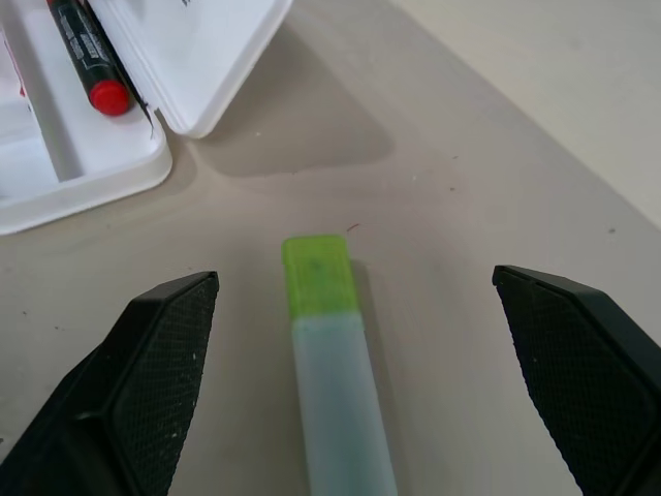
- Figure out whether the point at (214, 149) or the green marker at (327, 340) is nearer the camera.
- the green marker at (327, 340)
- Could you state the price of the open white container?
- The price of the container cannot be determined from the photo.
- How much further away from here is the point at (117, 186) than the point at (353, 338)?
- 3.7 cm
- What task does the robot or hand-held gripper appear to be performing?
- The gripper appears to be approaching the long green-and-whitish object in order to grasp it.
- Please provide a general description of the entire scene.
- Two black gripper fingers extend into view above a pale greyish surface, with a long object that is green at one end and whitish along the rest lying between them. At the upper left is an open white container holding a dark, pen-like object with a red end. Small dark specks are scattered across the surface.
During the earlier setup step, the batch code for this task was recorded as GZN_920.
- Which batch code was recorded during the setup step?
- The batch code was GZN_920.
